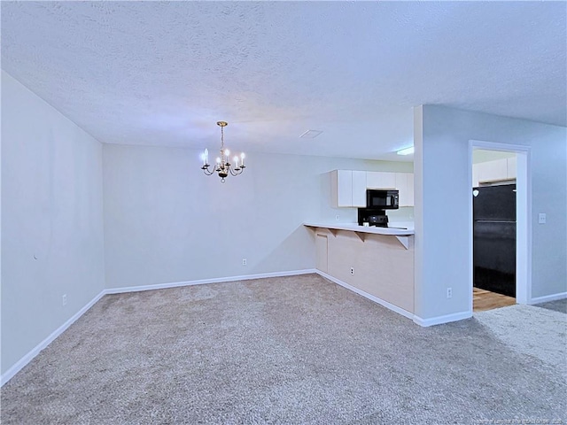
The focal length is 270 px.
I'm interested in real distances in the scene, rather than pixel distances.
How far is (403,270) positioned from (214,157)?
3503 millimetres

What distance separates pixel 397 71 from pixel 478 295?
3.62 metres

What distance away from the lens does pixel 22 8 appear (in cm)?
141

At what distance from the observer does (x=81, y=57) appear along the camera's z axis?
1870 mm

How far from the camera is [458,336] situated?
2.61 meters

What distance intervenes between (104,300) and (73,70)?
3170mm

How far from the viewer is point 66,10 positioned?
56.0 inches

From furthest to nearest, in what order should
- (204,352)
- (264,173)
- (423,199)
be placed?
(264,173) > (423,199) > (204,352)

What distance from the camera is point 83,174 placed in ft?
11.5

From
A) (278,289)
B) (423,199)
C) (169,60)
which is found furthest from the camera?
(278,289)

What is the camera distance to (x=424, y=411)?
1653 millimetres

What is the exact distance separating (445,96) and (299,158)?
9.82 feet

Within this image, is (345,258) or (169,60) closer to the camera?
(169,60)

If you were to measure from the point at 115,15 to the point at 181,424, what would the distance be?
2.33 meters

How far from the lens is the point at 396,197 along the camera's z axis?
5.52 m

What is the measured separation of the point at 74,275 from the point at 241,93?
286 centimetres

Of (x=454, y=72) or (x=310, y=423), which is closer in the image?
(x=310, y=423)

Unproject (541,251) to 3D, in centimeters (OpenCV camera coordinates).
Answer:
(340, 51, 355)

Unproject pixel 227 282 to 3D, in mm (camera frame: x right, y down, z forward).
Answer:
(-1002, 1239, 4805)

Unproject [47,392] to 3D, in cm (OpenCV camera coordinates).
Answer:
(-164, 126, 188)

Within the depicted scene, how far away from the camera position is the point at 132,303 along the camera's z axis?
12.4 feet

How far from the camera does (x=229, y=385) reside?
6.33 feet

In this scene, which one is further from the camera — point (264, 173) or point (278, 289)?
point (264, 173)
